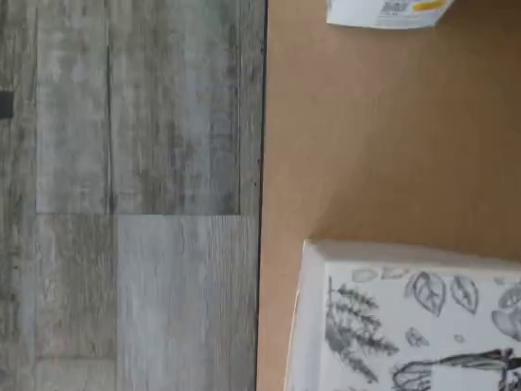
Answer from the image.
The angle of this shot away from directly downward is 4°.
